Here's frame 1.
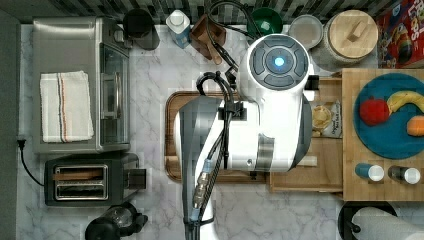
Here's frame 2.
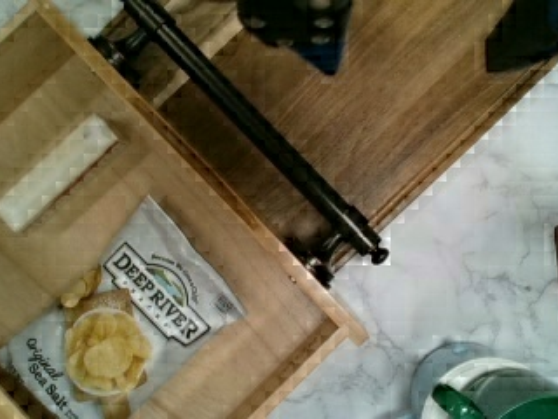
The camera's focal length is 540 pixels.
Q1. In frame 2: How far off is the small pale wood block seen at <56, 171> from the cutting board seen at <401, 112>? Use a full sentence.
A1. Taking depth into account, the cutting board seen at <401, 112> and the small pale wood block seen at <56, 171> are 11.9 inches apart.

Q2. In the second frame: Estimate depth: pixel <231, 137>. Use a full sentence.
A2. The image puts pixel <231, 137> at a depth of 19.4 inches.

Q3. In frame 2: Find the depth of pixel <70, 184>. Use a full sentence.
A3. From the lens, pixel <70, 184> is about 18.1 inches away.

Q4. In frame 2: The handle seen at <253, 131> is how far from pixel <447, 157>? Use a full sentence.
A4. The real-world distance between pixel <447, 157> and the handle seen at <253, 131> is approximately 7.2 inches.

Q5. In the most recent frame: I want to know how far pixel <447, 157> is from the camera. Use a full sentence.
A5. The z-distance from the camera to pixel <447, 157> is 18.9 inches.

